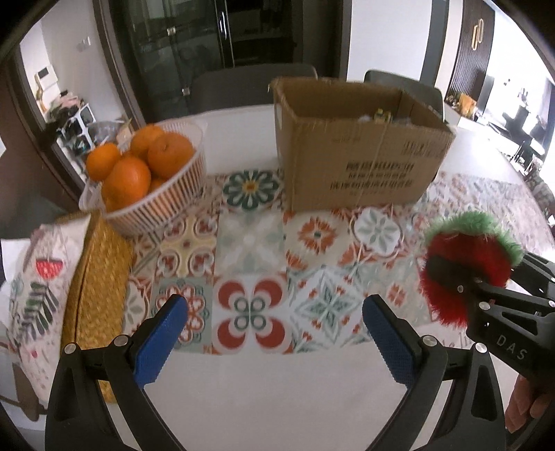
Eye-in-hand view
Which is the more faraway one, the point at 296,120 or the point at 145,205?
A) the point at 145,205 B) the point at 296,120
A) the point at 145,205
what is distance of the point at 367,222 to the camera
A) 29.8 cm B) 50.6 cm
A) 29.8 cm
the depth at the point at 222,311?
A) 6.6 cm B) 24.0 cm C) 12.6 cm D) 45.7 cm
B) 24.0 cm
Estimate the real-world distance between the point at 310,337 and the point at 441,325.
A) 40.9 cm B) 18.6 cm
B) 18.6 cm
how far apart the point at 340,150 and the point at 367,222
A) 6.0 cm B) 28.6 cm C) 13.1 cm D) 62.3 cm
C) 13.1 cm
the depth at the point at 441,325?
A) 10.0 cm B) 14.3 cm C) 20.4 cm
C) 20.4 cm
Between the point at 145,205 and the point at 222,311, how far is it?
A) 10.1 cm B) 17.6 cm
B) 17.6 cm
